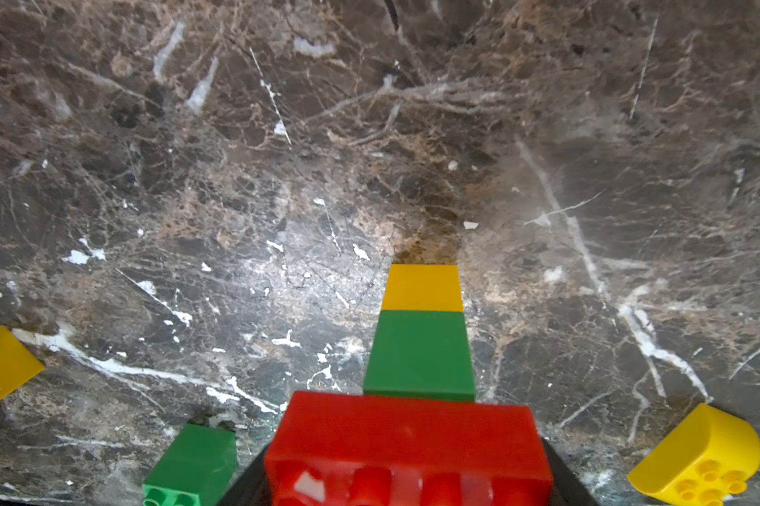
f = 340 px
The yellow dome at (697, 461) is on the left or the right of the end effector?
Right!
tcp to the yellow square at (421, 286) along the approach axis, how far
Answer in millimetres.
Close to 62 millimetres.
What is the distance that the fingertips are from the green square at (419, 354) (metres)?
About 0.027 metres straight-line.
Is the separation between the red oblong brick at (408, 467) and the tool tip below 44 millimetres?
Yes.
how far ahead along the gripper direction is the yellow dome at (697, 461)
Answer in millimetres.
Approximately 54 millimetres.
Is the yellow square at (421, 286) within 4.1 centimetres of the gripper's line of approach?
Yes.
